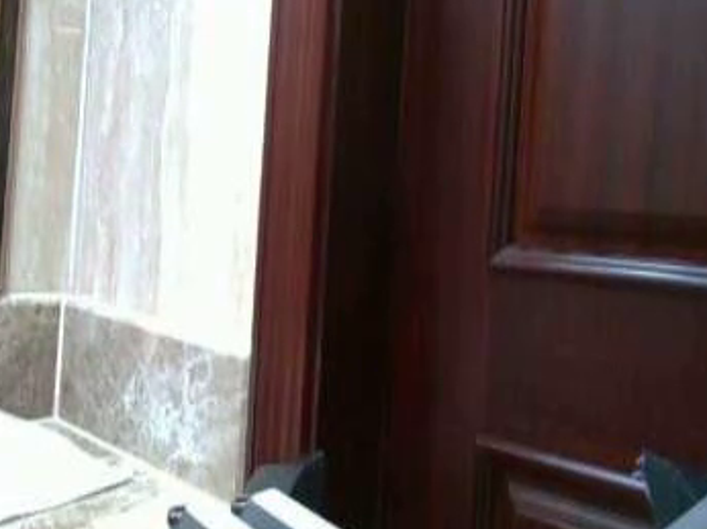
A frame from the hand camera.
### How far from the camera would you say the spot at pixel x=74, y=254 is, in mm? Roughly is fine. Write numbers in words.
nine hundred twenty-two millimetres

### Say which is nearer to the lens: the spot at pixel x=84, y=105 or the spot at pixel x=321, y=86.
the spot at pixel x=321, y=86

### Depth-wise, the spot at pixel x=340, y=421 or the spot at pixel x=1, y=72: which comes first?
the spot at pixel x=340, y=421

